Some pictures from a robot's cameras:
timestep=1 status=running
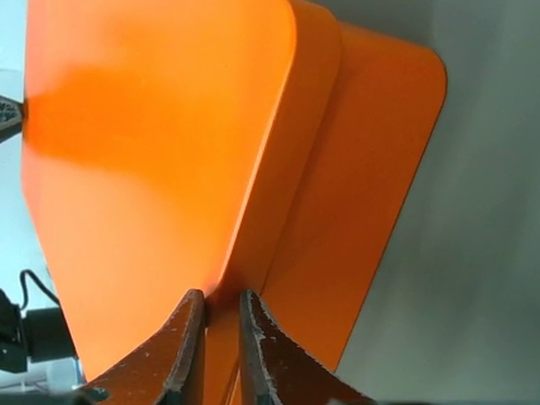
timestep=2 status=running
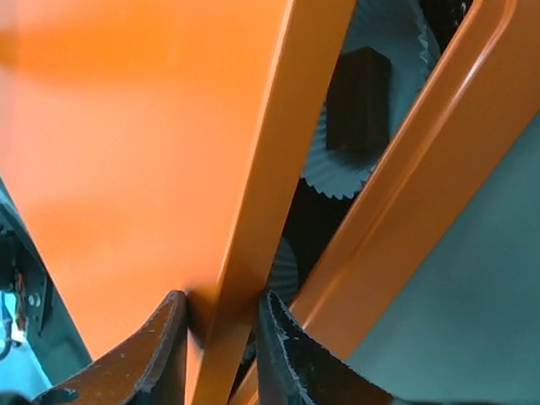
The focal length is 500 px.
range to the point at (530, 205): 6 in
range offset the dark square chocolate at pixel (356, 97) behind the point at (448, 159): 1 in
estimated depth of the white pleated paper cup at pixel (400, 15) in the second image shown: 6 in
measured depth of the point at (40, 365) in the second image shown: 19 in
